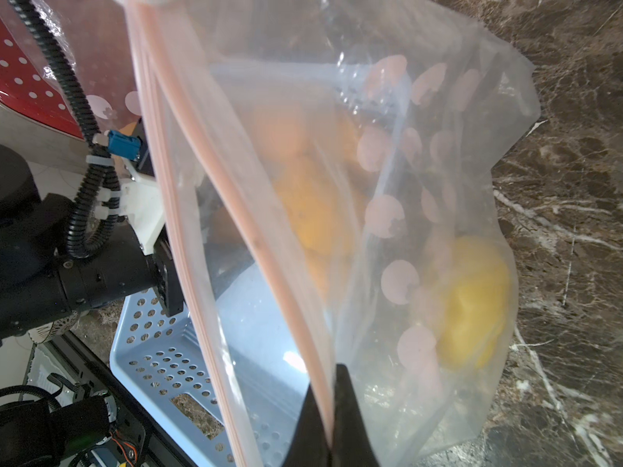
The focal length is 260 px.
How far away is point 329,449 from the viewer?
0.213 ft

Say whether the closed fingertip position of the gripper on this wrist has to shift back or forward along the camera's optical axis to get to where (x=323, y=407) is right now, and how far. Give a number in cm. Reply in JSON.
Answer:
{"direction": "back", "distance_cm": 2.5}

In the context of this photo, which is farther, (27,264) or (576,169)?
(576,169)

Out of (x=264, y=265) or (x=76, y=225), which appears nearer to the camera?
(x=264, y=265)

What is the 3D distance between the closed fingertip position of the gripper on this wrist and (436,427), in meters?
0.19

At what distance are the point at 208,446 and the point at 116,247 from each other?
0.18m

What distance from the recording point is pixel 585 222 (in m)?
0.19

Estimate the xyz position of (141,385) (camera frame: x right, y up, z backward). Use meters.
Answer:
(-0.177, -0.149, -0.288)

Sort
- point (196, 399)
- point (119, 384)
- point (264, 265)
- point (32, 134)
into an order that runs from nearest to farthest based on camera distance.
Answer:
point (264, 265) < point (196, 399) < point (32, 134) < point (119, 384)

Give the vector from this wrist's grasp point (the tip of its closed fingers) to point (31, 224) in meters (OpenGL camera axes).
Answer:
(-0.169, 0.055, -0.068)

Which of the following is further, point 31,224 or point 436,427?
point 436,427

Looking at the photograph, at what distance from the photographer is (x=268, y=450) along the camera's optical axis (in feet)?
0.82

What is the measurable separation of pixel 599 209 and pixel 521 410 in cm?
15.8

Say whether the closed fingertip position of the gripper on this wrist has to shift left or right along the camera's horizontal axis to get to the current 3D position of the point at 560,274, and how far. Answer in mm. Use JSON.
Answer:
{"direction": "right", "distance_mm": 188}

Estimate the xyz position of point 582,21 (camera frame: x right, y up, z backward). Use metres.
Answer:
(0.225, 0.164, -0.199)

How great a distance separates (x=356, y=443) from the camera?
6.3 cm

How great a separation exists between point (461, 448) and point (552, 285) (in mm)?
146

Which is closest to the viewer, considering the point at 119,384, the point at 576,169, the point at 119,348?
the point at 576,169

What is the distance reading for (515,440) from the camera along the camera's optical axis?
0.20m

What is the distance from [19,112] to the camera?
0.32m

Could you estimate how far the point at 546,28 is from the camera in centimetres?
21.1

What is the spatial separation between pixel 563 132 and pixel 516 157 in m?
0.04

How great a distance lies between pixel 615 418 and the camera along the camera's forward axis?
6.67 inches

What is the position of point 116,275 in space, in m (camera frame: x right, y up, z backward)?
(-0.150, -0.030, -0.213)

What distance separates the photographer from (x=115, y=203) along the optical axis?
0.20 meters

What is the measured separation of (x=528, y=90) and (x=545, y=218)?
105mm

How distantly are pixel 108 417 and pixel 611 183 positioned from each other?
2.147 ft
